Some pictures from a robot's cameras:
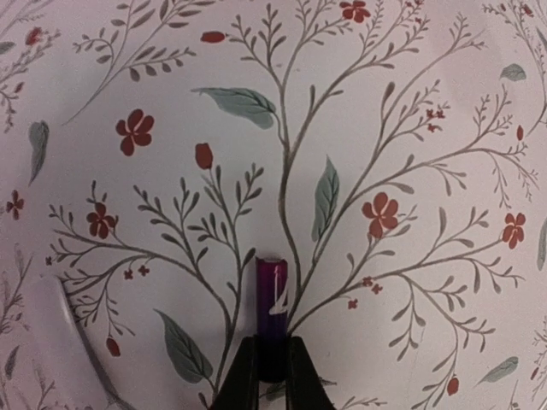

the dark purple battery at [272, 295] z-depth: 9 centimeters
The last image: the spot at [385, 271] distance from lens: 10 centimeters
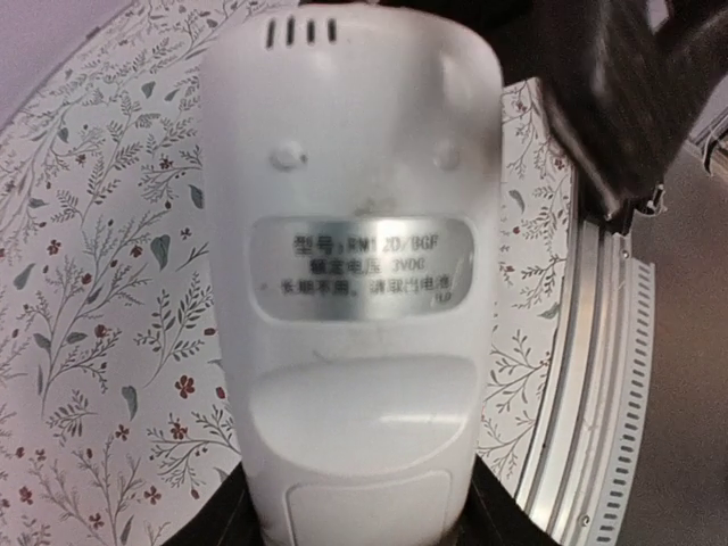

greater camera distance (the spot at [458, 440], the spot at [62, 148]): the spot at [62, 148]
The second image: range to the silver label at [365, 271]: 5 centimeters
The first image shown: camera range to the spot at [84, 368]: 9 centimeters
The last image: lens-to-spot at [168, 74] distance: 40 centimeters
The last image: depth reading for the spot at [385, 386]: 6 centimeters
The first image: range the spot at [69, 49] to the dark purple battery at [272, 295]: 14 centimeters
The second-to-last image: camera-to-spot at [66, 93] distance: 10 centimeters
